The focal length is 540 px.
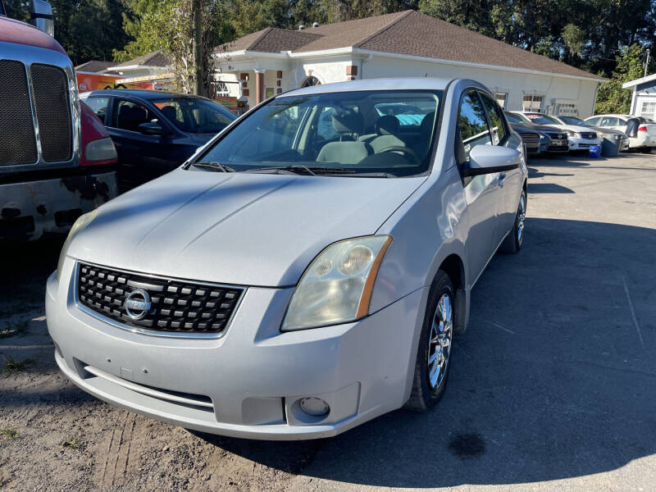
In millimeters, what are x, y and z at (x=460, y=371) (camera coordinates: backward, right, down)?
(-3207, 792, 748)

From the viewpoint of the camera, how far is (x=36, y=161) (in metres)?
4.22

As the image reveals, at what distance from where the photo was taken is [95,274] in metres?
2.35

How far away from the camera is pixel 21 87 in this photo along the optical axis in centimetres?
408

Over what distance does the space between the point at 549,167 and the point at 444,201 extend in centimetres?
1314

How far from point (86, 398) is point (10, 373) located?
1.92 feet

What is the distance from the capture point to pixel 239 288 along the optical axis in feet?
6.69

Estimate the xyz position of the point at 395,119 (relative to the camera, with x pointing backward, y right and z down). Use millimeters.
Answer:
(-3441, 434, -813)

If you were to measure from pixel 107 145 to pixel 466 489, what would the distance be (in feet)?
13.5

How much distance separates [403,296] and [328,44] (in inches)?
719

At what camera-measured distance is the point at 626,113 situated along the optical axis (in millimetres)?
31172

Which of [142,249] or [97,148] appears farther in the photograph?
[97,148]

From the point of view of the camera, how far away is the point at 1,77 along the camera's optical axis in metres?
3.96

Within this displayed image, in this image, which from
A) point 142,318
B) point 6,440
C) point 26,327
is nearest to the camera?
point 142,318

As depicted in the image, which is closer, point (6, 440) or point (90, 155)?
point (6, 440)

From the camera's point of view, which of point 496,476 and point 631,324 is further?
point 631,324

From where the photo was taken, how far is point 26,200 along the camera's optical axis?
3.99 meters

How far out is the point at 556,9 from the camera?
3347cm

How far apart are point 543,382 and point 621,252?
11.6ft

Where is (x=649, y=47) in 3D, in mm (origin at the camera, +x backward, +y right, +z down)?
(-37000, 22141, -13714)

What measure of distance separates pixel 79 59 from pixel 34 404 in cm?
5245

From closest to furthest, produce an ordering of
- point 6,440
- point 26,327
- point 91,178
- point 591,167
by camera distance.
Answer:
point 6,440 < point 26,327 < point 91,178 < point 591,167

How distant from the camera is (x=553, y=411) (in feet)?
9.13
